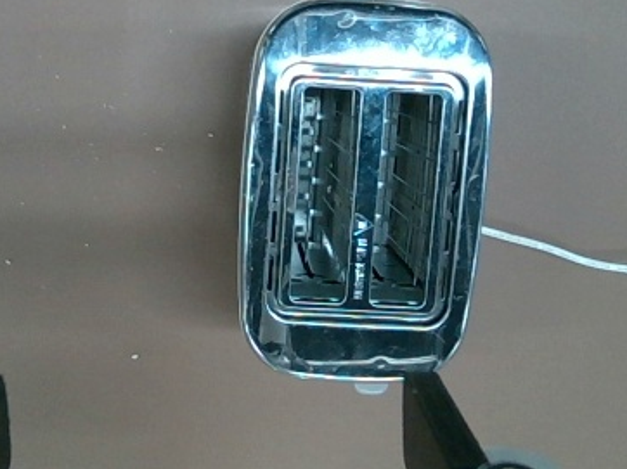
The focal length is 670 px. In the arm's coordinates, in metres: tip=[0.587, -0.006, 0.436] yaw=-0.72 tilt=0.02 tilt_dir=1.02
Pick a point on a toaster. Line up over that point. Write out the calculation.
Toaster: at (368, 199)
Spot straight below the gripper: (235, 159)
Offset right in the image ≈ 0.087 m
Offset up in the image ≈ -0.004 m
Image right, in the arm's axes = (cos(yaw), sin(yaw)) = (cos(-0.72), sin(-0.72)) = (0.752, -0.659)
Image up, in the arm's axes = (-sin(yaw), cos(yaw)) = (0.659, 0.752)
Move = offset right · image right + offset up · image up = 0.087 · (0.752, -0.659) + (-0.004) · (0.659, 0.752) = (0.063, -0.060) m
New position = tip + move = (0.587, -0.006) + (0.063, -0.060) = (0.650, -0.066) m
Length of the move = √(0.063² + (-0.060)²) = 0.087 m
Already lined up (within 0.02 m)? 0.087 ≥ 0.02, so no
